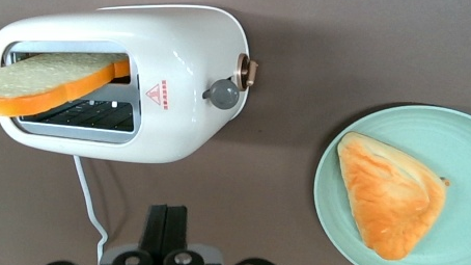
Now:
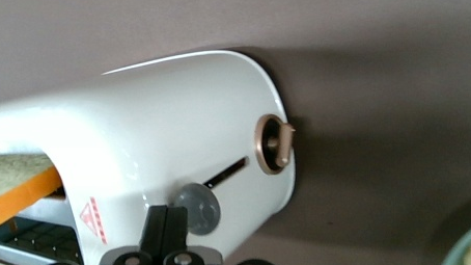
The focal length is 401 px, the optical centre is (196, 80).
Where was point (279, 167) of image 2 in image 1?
[246, 87]
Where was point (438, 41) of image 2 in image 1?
[346, 25]
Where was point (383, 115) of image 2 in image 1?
[307, 64]
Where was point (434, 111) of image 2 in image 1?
[335, 65]
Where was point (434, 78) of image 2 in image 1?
[339, 46]
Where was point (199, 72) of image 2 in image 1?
[208, 18]
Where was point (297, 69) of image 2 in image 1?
[259, 28]
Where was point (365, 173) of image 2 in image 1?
[289, 99]
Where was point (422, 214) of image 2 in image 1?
[317, 125]
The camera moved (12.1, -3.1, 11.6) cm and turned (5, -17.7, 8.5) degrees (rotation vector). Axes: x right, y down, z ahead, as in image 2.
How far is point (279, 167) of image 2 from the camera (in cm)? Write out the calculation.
Same point in image 1: (246, 87)
Lens distortion: small
Corrected for the turn = (246, 87) rotated by (-5, 17.7, -8.5) degrees = (385, 107)
Disparity in x = 385 - 279 = 106 px
Pixels from centre = 385 - 196 = 189 px
Depth = (focal length · move right - pixels from centre · move ahead) / disparity = (401 · 12.1 - 189 · 11.6) / 106 = (4852.1 - 2192.4) / 106 = 2659.7 / 106 = 25.1 cm
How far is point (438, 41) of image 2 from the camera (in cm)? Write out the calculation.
Same point in image 1: (346, 25)
Lens distortion: small
Corrected for the turn = (346, 25) rotated by (-5, 17.7, -8.5) degrees = (498, 18)
Disparity in x = 498 - 438 = 60 px
Pixels from centre = 498 - 196 = 302 px
Depth = (focal length · move right - pixels from centre · move ahead) / disparity = (401 · 12.1 - 302 · 11.6) / 60 = (4852.1 - 3503.2) / 60 = 1348.9 / 60 = 22.5 cm
